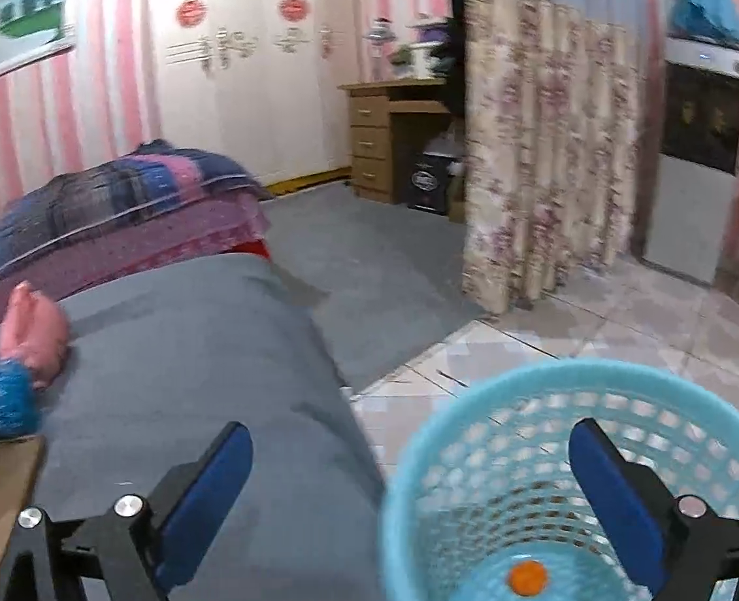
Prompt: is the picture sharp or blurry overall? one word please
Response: blurry

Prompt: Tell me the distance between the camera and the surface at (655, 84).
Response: Approximately 1.28 metres.

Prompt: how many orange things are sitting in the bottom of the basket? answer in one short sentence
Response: there is one orange thing in the basket.

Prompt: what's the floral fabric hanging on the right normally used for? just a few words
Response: screening off a space or doorway

